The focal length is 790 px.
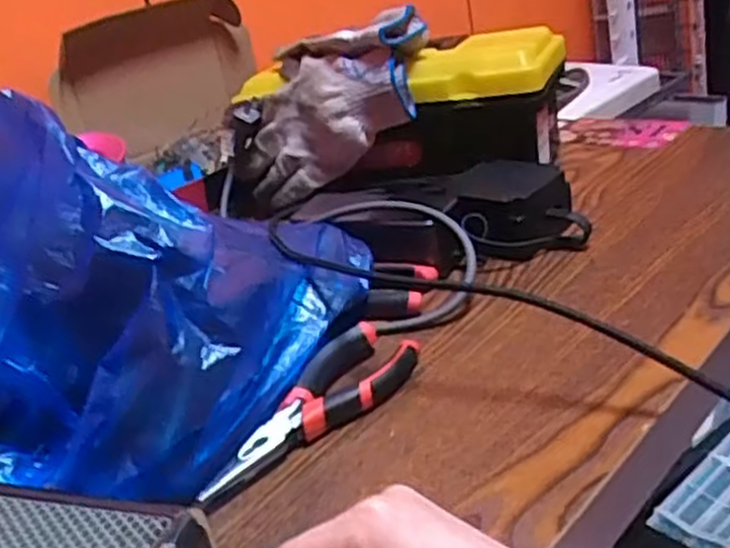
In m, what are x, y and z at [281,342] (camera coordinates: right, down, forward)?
(-0.050, 0.041, 0.477)

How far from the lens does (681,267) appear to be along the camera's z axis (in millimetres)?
536

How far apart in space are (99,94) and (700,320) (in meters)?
0.62

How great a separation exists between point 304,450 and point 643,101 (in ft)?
2.82

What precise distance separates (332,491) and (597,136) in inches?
19.28

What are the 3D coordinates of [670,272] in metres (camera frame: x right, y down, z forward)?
(0.201, -0.001, 0.533)

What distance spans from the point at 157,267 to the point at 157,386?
59 mm

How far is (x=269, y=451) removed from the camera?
1.403 feet

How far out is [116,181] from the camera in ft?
1.44

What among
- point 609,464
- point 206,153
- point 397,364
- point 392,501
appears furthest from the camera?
point 206,153

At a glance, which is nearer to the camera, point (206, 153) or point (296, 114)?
point (296, 114)

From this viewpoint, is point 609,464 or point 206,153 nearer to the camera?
point 609,464

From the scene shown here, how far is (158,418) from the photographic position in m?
0.40

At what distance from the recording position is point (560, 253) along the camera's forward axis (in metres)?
0.58

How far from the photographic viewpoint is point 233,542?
15.53 inches

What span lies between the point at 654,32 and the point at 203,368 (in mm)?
1180

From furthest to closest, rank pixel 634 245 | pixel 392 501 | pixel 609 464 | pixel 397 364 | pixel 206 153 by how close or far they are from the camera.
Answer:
1. pixel 206 153
2. pixel 634 245
3. pixel 397 364
4. pixel 609 464
5. pixel 392 501

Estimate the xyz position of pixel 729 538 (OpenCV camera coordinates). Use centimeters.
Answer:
(46.6, 33.8, 106.1)

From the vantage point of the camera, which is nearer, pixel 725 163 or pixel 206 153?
pixel 725 163

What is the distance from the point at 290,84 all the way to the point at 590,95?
53.5 centimetres

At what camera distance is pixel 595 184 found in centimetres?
67.4

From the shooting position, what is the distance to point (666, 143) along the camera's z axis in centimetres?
71.8

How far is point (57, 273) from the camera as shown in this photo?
0.41 m
